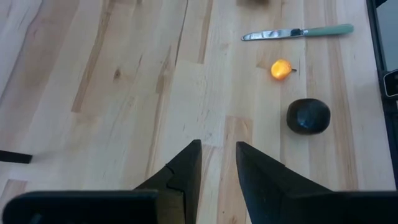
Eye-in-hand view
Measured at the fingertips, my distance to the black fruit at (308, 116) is twenty-one centimetres.
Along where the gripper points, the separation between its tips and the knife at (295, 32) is thirty centimetres.
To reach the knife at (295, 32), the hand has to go right.
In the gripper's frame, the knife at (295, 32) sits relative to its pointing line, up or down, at seven centimetres up.
